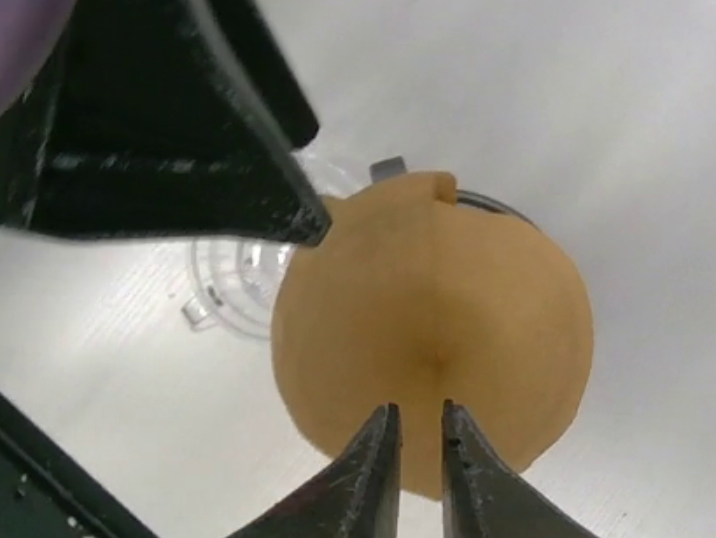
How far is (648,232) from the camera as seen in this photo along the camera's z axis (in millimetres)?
428

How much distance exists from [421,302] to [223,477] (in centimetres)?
28.6

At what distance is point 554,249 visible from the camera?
23.1 centimetres

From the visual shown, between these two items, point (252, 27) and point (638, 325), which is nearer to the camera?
point (252, 27)

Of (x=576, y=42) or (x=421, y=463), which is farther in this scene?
(x=576, y=42)

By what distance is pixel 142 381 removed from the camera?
47.3cm

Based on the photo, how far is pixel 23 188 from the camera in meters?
0.16

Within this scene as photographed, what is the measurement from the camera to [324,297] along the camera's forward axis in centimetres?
23.0

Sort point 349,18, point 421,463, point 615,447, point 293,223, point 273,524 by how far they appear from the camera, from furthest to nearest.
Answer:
point 349,18, point 615,447, point 421,463, point 293,223, point 273,524

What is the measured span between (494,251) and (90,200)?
0.395ft

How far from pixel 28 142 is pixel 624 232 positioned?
0.37m

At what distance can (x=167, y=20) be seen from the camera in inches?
5.77

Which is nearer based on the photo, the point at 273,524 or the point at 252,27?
the point at 273,524

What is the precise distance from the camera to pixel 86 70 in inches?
5.87

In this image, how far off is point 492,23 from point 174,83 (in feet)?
1.17

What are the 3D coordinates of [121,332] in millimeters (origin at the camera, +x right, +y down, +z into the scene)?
(-158, 43, 480)

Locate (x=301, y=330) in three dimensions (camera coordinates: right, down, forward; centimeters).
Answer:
(-1.8, 2.1, 23.0)

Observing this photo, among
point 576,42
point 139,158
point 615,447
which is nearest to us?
point 139,158

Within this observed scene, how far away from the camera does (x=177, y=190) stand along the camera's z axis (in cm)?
17.6

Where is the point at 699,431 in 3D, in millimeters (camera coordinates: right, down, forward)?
(215, 102, 404)

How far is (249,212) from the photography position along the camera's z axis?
18.8 cm

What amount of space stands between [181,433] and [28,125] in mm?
347

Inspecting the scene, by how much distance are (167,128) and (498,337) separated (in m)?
0.12
